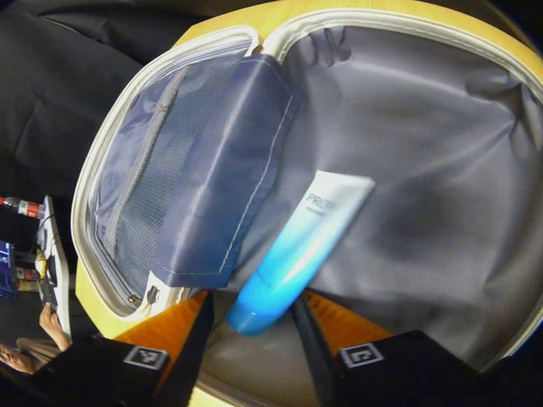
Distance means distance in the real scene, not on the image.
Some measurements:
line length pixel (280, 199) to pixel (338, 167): 2 inches
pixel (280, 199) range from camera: 6 inches
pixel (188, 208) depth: 4 inches
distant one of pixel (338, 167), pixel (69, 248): pixel (69, 248)
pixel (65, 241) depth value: 23 inches
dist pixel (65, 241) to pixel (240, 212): 36 inches
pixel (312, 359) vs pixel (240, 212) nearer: pixel (312, 359)
